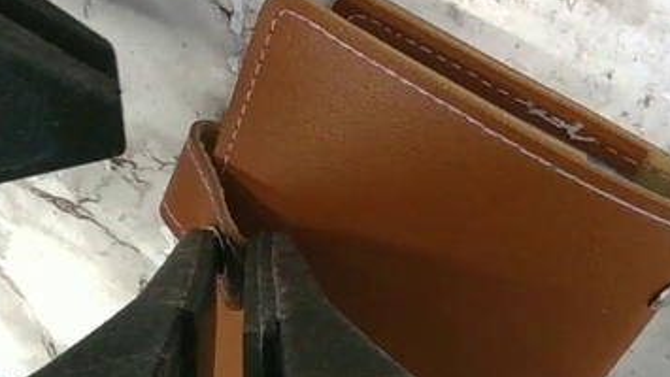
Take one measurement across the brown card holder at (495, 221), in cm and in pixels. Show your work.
Physical size ≈ 7.7 cm
Edges: (237, 89), (643, 325)
Size in the image = √((643 − 237)² + (325 − 89)²) = 470 px
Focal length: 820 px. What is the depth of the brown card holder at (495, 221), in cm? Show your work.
Depth = focal length × physical size / size in the image = 820 × 7.7 / 470 = 13.4 cm
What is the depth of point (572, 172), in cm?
12.1
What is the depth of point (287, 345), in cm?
9.0
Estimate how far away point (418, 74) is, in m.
0.127
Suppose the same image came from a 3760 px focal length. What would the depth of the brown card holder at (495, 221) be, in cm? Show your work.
Depth = focal length × physical size / size in the image = 3760 × 7.7 / 470 = 61.6 cm
